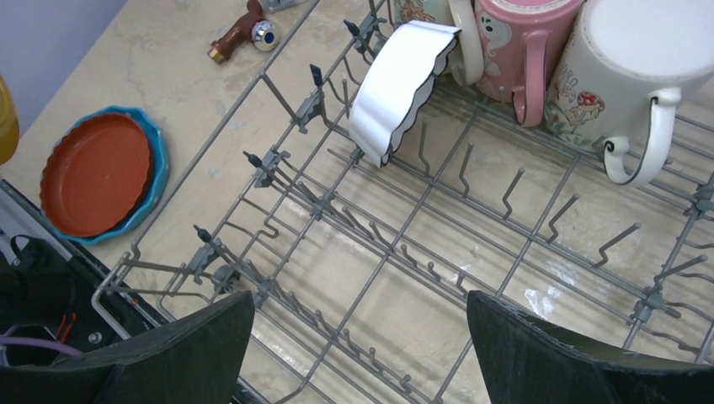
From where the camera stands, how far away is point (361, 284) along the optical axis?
0.404m

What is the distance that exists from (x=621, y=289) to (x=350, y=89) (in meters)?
0.369

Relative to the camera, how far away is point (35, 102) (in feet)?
1.888

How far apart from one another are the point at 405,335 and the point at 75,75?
64.8 centimetres

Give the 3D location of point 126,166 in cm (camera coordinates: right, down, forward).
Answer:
(-32.6, -5.6, 49.8)

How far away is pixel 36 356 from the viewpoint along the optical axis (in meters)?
0.437

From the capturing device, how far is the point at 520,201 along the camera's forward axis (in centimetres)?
38.9

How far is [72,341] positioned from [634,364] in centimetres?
57.8

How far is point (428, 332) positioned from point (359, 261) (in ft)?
0.345

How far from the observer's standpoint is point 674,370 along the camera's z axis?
0.050 metres

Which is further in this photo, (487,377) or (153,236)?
(153,236)

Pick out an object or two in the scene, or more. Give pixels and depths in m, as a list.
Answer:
- blue plate (162, 169): 0.470 m
- scalloped bowl (395, 84): 0.283 m

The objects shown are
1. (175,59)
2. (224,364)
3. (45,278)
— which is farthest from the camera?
(175,59)

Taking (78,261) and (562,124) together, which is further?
(78,261)

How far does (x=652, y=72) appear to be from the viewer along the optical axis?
250mm

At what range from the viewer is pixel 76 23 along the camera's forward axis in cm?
57.1

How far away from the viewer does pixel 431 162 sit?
419 millimetres

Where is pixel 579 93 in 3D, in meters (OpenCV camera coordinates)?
(0.176, -0.093, 0.295)
